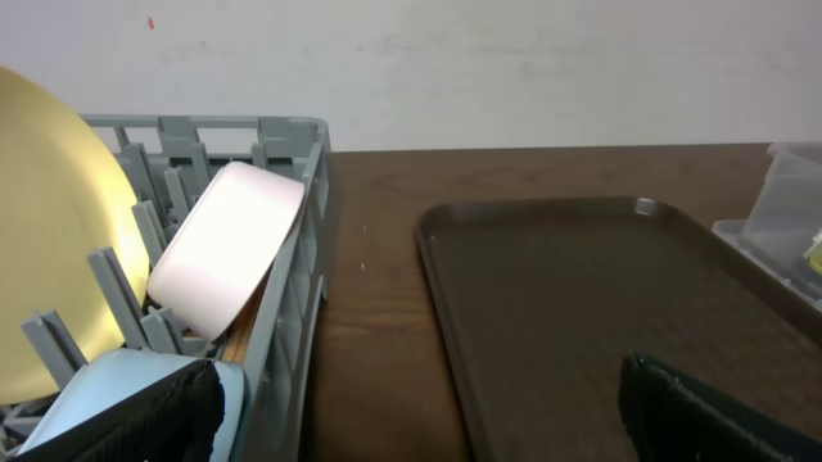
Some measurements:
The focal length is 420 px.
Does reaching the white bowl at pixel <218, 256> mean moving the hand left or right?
left
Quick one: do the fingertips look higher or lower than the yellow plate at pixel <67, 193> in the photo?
lower
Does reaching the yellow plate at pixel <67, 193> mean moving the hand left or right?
left
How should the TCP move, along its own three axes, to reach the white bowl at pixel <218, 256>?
4.2 in left, 1.6 in down, 5.1 in forward
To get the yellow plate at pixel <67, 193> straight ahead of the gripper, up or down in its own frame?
down
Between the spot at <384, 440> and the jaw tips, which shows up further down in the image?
the spot at <384, 440>
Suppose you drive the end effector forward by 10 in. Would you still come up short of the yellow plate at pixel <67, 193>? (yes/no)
no
